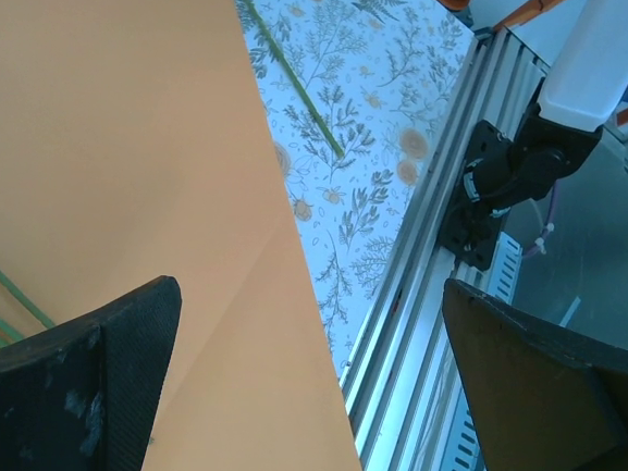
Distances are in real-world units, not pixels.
Q1. So how far is the point at <115, 345> from the point at <225, 201>? A rough figure will do. Spell it out.
A1. Twenty-seven centimetres

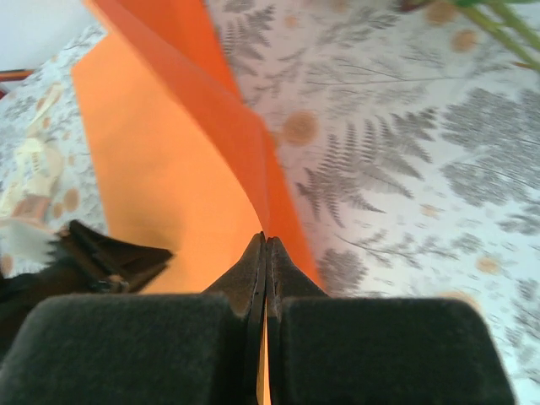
Q2. So how far is the point at <265, 69> from the point at <440, 343>? A rough figure will do. Spell it out.
A2. Forty-one centimetres

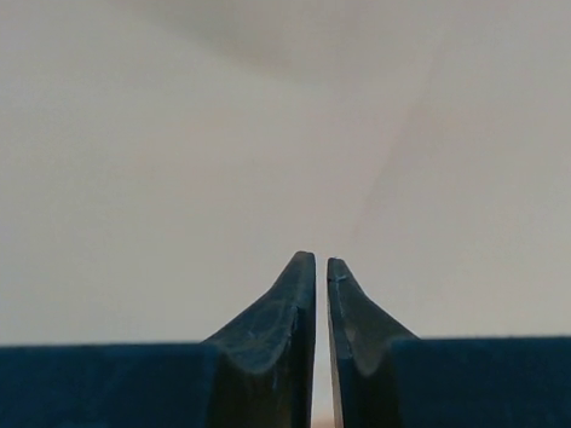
Q3. So how far is the point at <310, 283> from the point at <450, 86>? A rough figure will do. Spell it out.
A3. Fourteen centimetres

